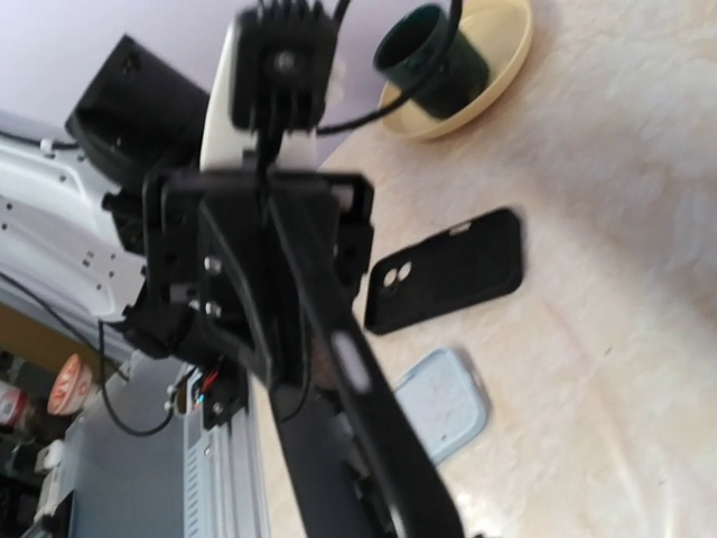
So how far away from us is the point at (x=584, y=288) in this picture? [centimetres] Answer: 36.0 cm
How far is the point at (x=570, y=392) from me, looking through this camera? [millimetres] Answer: 332 mm
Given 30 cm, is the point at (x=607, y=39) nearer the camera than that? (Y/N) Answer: N
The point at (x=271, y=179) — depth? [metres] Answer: 0.238 m
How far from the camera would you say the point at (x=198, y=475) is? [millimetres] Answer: 582 mm
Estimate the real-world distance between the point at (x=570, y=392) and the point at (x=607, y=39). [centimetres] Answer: 31.6 cm
